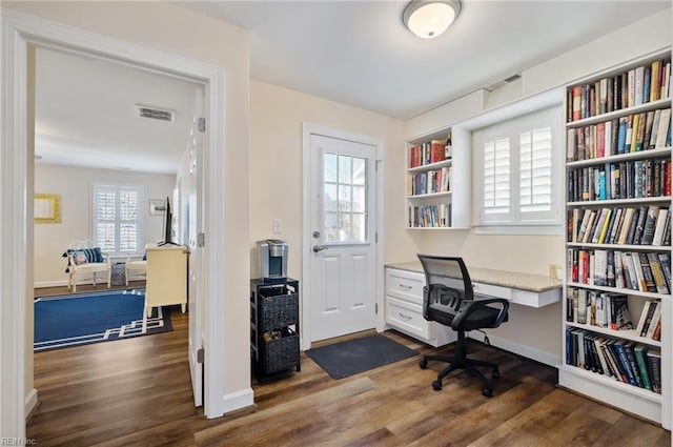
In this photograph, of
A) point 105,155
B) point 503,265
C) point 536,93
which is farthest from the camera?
point 105,155

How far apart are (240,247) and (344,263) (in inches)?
54.8

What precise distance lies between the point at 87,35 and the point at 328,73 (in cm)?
154

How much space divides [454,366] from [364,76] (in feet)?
7.76

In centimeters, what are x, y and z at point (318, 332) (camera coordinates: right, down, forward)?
(-17, 104, 294)

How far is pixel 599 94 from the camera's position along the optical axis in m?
2.07

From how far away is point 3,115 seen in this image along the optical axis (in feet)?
4.51

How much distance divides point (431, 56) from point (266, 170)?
5.13 ft

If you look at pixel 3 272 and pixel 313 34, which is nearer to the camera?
pixel 3 272

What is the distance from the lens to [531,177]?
2625 mm

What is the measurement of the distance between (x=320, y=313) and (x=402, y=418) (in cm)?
128

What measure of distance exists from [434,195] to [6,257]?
122 inches

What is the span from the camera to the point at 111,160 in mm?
5559

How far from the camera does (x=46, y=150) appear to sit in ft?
15.9

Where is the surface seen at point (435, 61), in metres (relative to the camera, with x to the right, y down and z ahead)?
(0.74, -1.20, 2.31)

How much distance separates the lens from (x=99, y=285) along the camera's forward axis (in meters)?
5.91

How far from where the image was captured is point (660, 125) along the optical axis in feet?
5.96

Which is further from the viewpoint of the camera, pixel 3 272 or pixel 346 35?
pixel 346 35

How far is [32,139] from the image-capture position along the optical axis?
75.7 inches

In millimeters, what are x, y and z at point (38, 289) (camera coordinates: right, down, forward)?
(-5279, 1173, 5496)

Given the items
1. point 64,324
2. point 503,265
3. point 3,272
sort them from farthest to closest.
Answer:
point 64,324
point 503,265
point 3,272

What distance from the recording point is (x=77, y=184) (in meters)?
6.16

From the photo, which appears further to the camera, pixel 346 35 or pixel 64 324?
pixel 64 324
